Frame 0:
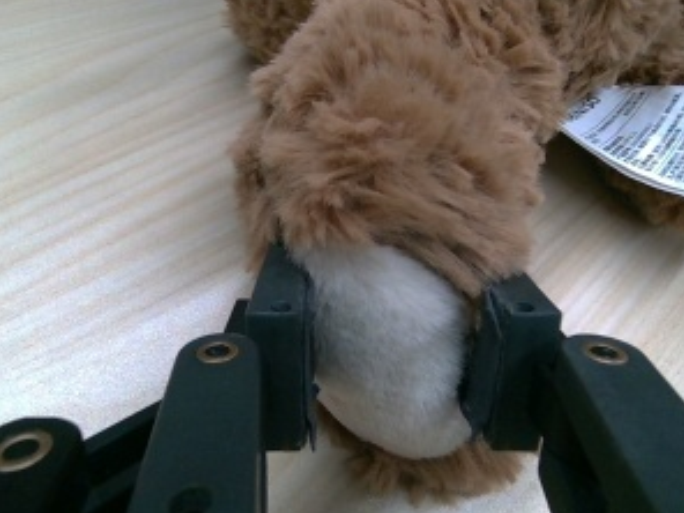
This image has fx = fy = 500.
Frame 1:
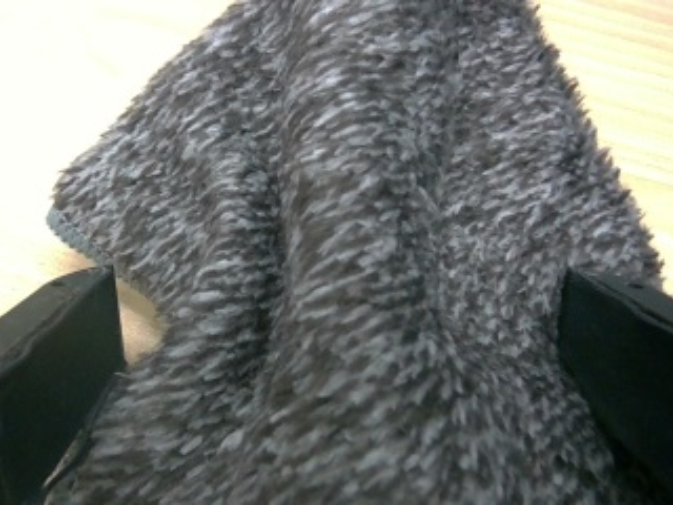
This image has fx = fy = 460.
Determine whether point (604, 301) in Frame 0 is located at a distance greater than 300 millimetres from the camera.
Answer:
No
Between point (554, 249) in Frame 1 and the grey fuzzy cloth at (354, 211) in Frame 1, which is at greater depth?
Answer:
Point (554, 249) in Frame 1
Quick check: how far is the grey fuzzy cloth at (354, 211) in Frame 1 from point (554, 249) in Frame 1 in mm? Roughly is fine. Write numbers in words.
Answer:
Forty-eight millimetres
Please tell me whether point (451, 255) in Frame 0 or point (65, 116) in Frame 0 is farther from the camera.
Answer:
Point (65, 116) in Frame 0
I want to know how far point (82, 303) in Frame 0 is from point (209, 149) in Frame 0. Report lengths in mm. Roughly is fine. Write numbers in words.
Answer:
Sixty-two millimetres
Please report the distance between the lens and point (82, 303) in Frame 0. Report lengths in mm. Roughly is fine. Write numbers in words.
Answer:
One hundred eighteen millimetres
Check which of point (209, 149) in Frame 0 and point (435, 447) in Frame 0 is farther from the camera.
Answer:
Point (209, 149) in Frame 0
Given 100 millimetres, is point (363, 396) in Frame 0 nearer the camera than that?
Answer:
Yes
